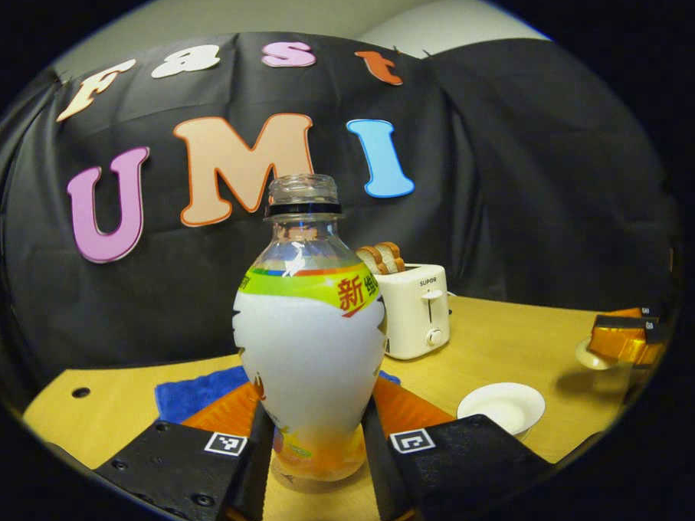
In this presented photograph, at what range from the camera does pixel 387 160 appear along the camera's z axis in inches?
30.72

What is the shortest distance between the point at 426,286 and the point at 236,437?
392mm

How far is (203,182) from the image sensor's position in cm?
51.5

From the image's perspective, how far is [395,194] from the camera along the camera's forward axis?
788mm

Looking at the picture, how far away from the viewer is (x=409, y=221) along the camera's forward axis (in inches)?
31.56

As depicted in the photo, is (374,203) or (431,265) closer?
(431,265)

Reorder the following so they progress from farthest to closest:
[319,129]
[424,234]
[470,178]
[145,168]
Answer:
[470,178]
[424,234]
[319,129]
[145,168]

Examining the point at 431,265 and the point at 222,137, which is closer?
the point at 431,265

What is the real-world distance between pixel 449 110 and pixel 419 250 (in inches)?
33.94

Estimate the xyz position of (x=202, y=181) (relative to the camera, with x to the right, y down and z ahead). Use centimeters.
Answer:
(-36.1, -23.1, 51.4)

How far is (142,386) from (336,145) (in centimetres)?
89.7

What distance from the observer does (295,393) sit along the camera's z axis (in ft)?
0.242

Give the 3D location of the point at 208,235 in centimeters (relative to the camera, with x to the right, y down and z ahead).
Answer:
(-34.6, -7.3, 54.0)

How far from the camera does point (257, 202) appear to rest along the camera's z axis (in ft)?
1.926

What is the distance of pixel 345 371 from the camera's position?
0.245 feet

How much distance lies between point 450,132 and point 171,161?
109.2cm

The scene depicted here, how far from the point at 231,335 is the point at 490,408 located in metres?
0.615

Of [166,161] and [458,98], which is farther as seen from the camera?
[458,98]

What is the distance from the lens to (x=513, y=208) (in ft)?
3.034

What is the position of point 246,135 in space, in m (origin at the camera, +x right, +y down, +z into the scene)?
(-0.269, -0.397, 0.558)

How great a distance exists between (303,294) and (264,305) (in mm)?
13

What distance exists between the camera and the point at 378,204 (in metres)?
0.774

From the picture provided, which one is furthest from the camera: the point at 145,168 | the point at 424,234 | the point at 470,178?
the point at 470,178
